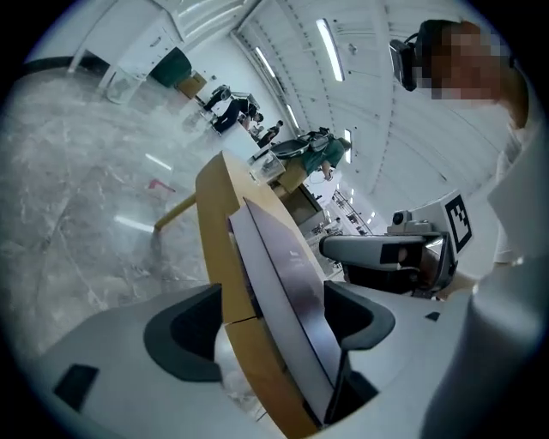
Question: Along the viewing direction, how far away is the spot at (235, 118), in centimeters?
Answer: I'd say 258.2 centimeters.

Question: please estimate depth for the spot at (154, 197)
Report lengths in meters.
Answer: Its depth is about 0.520 meters.

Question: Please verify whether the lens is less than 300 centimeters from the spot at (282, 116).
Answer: no

